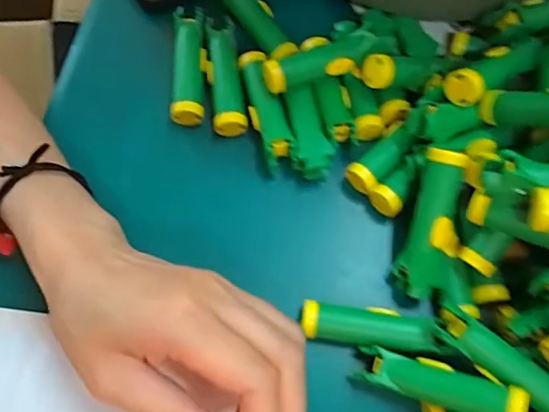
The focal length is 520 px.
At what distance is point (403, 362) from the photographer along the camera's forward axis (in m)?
0.265

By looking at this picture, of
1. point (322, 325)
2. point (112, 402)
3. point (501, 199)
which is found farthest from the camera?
point (322, 325)

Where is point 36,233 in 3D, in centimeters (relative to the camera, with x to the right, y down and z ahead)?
(-11.7, 1.4, 25.5)

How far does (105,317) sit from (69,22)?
0.539 metres

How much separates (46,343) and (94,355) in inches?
3.14

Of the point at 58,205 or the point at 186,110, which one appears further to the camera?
the point at 186,110

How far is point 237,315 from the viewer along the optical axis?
0.727ft

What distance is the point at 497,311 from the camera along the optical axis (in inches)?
11.24

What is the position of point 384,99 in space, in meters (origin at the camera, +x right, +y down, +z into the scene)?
(0.069, -0.067, 0.328)

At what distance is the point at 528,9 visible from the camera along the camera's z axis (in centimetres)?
32.7

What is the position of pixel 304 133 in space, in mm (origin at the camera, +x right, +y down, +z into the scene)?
(18, -44, 320)

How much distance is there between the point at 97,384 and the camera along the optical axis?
8.71 inches

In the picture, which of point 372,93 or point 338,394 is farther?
point 372,93

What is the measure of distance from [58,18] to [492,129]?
563mm

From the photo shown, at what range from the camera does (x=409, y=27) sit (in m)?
0.350

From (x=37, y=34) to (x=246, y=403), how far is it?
0.596 meters

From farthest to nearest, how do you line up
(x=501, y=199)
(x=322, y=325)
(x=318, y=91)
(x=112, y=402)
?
(x=318, y=91)
(x=322, y=325)
(x=501, y=199)
(x=112, y=402)

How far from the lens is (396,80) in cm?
31.2

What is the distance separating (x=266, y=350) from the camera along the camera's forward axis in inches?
8.56

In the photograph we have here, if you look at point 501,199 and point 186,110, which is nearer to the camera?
point 501,199

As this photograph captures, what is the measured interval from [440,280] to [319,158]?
9.8 cm

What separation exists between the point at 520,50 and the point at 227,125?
180 mm

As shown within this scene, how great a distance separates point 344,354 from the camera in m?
0.290
